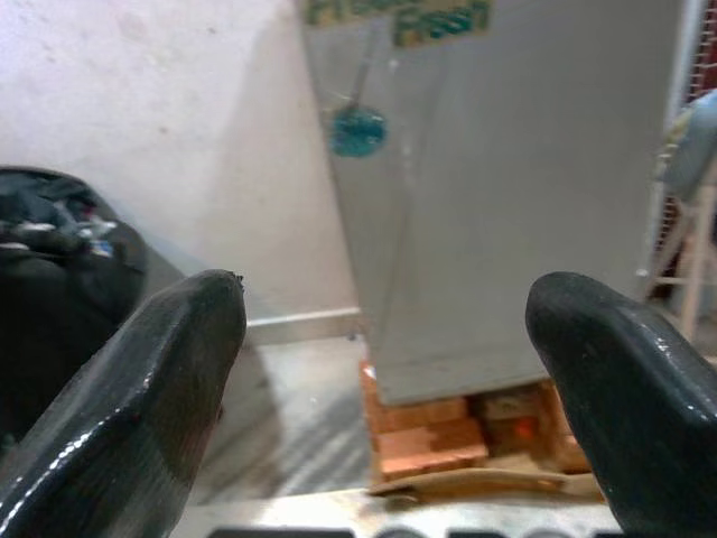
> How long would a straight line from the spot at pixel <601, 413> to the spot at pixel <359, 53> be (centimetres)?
It comes to 52.5 centimetres.
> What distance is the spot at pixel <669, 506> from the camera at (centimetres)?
6.3 centimetres or so.
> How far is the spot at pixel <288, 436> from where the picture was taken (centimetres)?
That's 105.1 centimetres.
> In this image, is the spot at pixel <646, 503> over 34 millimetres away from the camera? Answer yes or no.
yes
